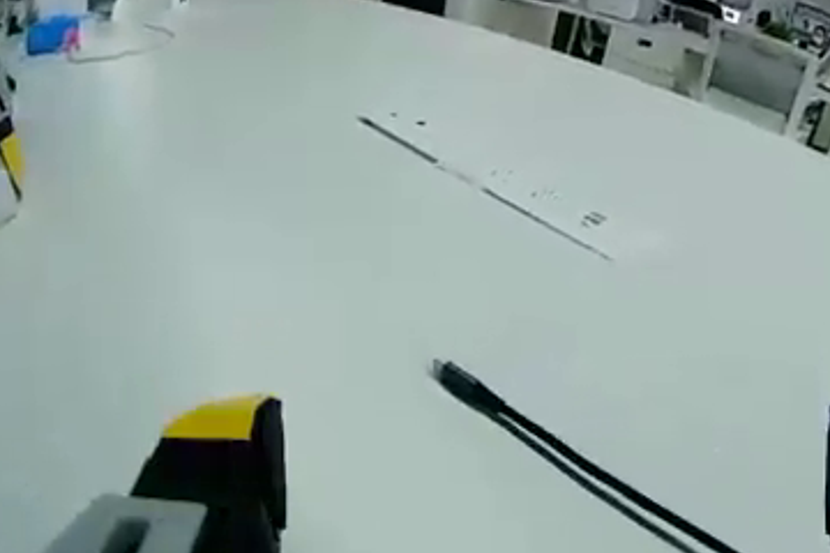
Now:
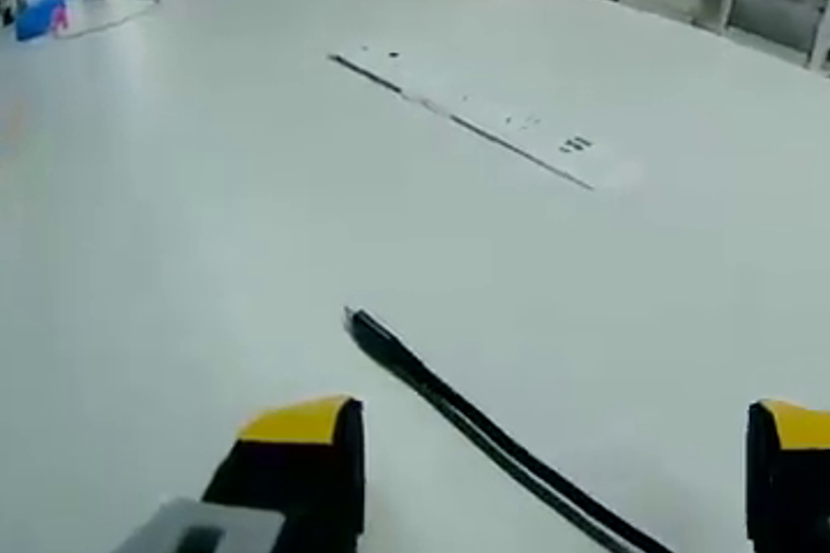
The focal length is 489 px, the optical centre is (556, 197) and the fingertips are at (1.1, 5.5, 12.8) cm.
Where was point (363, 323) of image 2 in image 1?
[451, 371]
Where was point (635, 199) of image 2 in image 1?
[648, 269]
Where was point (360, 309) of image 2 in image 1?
[448, 361]
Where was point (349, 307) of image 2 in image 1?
[438, 359]
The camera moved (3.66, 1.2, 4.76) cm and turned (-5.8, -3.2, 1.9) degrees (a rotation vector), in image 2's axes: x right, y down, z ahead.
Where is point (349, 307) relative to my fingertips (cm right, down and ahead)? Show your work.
Match in image 1: (438, 359)
Lens distortion: too large to triangulate
Depth ≈ 16.9 cm
Right of the camera ≈ -7.8 cm
Down from the camera ≈ 4.1 cm
From the fingertips = (right, down, depth) − fingertips = (-7.8, 4.1, 16.9) − (1.1, 5.5, 12.8) = (-8.9, -1.4, 4.1) cm
Between the fingers? no
